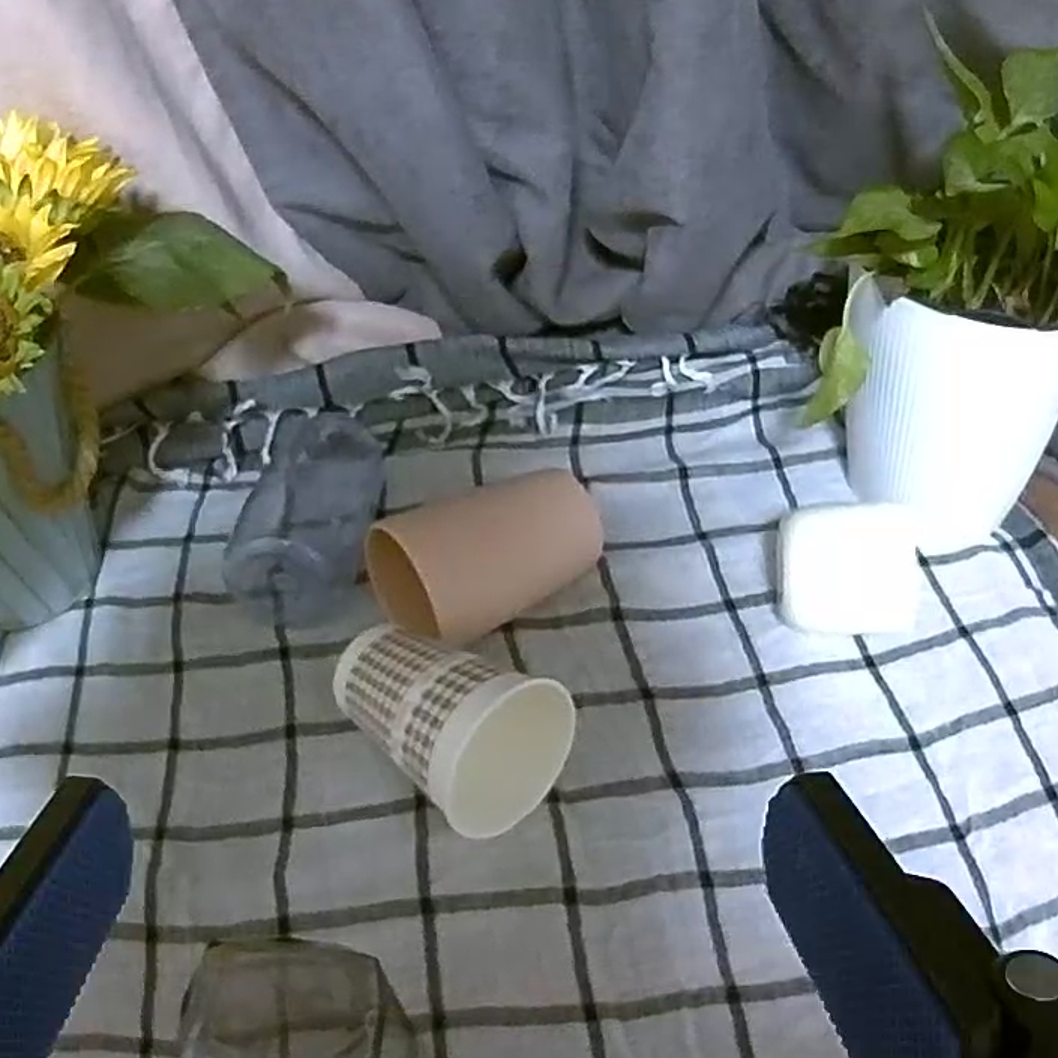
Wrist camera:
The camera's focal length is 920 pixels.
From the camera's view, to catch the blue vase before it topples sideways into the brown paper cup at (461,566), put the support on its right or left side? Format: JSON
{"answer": "right"}

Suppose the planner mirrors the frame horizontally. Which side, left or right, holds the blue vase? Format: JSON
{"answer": "right"}

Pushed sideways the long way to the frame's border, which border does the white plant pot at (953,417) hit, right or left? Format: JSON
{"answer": "left"}

